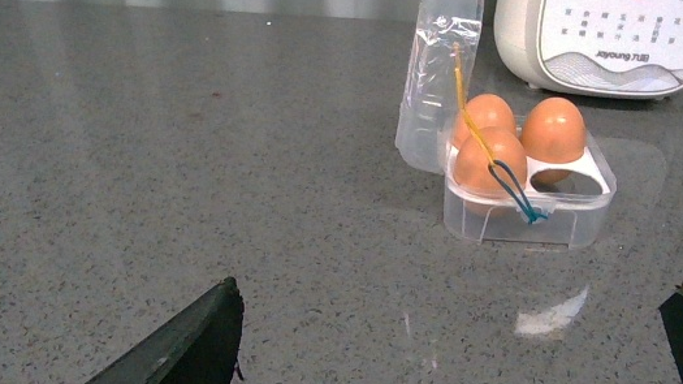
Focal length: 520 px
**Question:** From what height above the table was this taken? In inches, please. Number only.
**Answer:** 7.6

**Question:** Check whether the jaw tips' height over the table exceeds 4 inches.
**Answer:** Yes

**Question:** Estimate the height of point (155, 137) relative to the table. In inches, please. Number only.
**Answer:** 0.0

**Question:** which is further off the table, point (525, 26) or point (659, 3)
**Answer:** point (659, 3)

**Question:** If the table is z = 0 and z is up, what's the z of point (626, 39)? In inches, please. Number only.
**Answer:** 2.8

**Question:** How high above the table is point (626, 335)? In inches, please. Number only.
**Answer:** 0.0

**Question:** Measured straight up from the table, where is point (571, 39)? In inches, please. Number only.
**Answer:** 2.6

